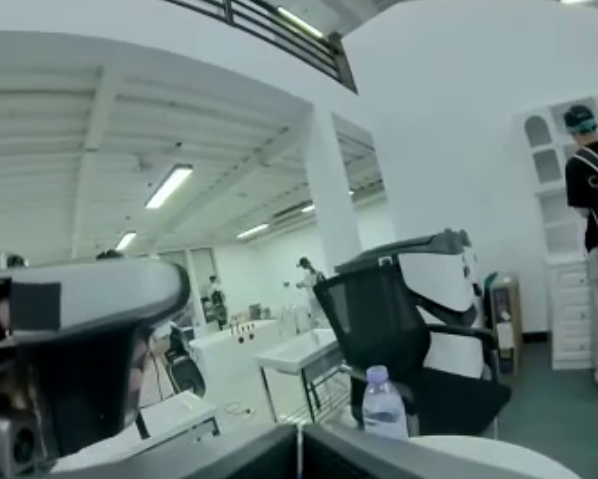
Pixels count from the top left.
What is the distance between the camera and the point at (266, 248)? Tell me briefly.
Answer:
Approximately 19.3 feet.
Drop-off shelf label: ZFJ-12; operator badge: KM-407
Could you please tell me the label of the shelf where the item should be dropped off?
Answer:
Shelf ZFJ-12
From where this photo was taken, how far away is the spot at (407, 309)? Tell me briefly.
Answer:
3.8 feet, roughly.
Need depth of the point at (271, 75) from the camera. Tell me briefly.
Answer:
Depth: 6.2 feet.
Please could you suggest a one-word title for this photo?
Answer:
Workspace
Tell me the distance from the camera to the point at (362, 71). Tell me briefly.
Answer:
Roughly 9.3 feet.
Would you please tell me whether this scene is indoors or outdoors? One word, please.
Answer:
Indoors
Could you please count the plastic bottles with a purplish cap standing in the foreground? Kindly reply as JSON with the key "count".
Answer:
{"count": 1}
